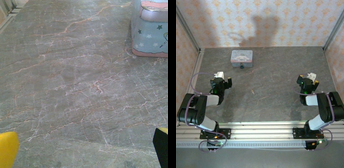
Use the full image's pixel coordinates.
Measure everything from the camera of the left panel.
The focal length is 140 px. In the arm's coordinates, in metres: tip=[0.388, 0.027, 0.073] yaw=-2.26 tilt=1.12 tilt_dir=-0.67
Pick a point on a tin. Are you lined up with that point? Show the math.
Tin: at (159, 35)
Where the gripper would land if it went straight down: (88, 155)
Error right in the image ≈ 0.101 m
Error up in the image ≈ 0.140 m
Image right, in the arm's axes = (cos(yaw), sin(yaw)) = (cos(-2.26), sin(-2.26)) = (-0.636, -0.772)
Image up, in the arm's axes = (-sin(yaw), cos(yaw)) = (0.772, -0.636)
Move = error right × image right + error up × image up = 0.101 × (-0.636, -0.772) + 0.140 × (0.772, -0.636) = (0.044, -0.167) m
Target = tip + move = (0.388, 0.027) + (0.044, -0.167) = (0.432, -0.140) m
Length of the move = √(0.044² + (-0.167)²) = 0.173 m
Lined up (within 0.02 m)? 0.173 ≥ 0.02, so no
